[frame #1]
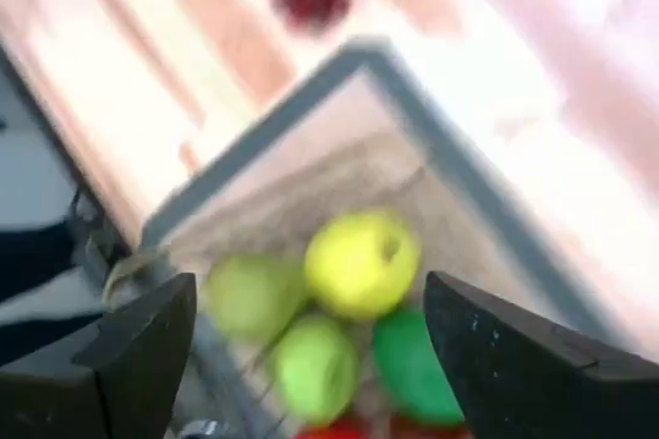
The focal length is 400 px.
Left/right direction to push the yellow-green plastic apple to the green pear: left.
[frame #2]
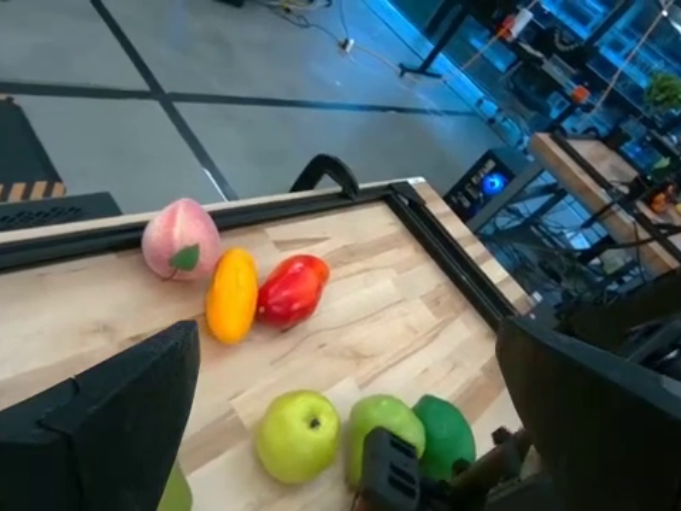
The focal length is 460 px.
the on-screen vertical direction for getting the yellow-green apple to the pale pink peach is up
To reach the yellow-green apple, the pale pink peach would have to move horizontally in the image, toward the right.
